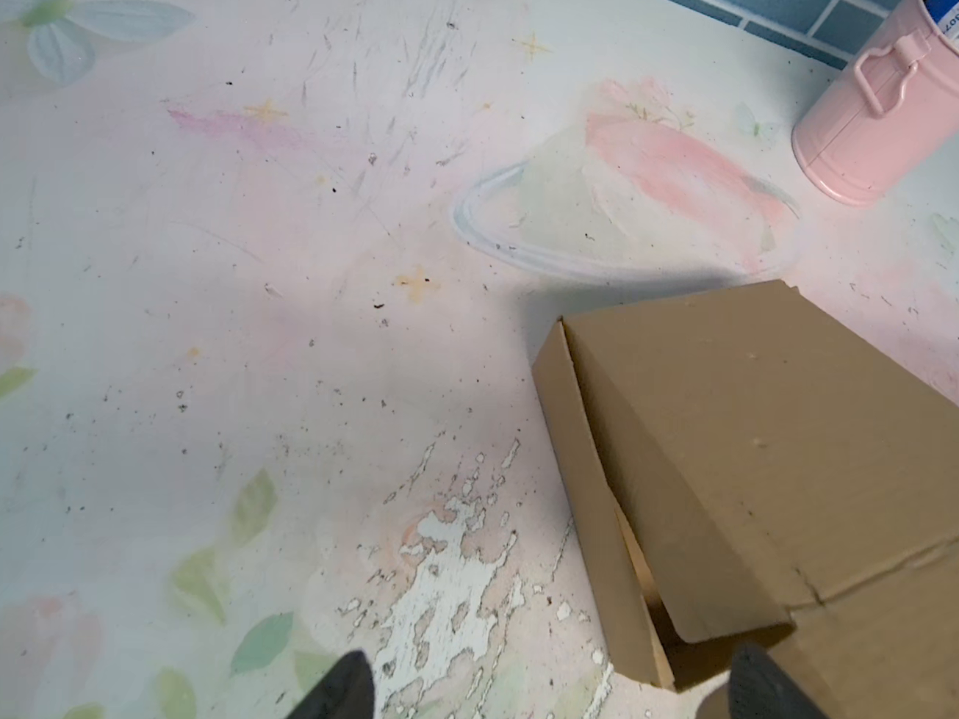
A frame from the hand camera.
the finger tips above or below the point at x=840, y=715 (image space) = above
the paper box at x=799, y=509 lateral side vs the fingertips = right
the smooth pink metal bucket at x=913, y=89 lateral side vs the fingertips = right
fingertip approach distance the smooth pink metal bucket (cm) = 32.0
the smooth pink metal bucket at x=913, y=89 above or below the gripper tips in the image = above
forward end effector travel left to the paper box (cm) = 7.5
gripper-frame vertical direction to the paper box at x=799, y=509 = down
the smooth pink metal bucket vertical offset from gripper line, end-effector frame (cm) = 10.4 up
